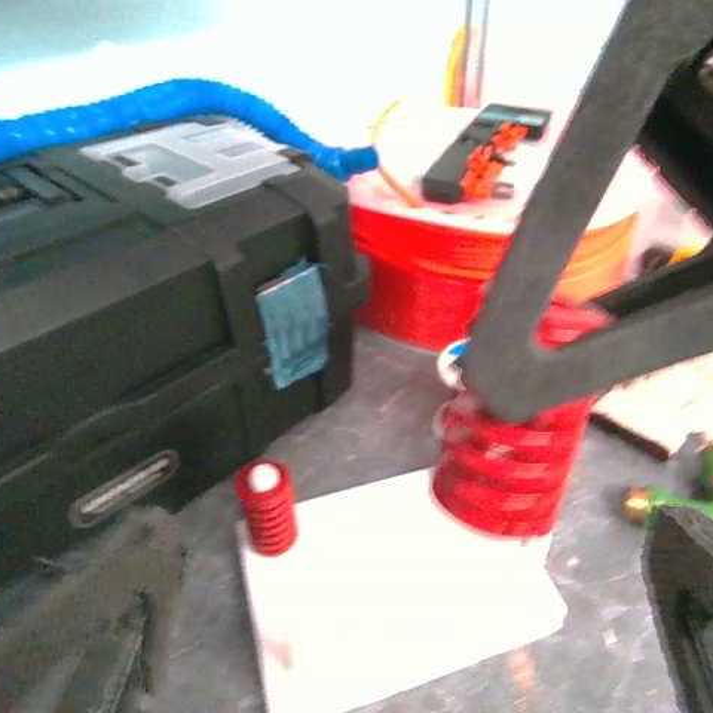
Prompt: What is the Euclidean distance from the gripper fingertips to the black tool case at (95, 340) in cm? Just the number.
Response: 23.2

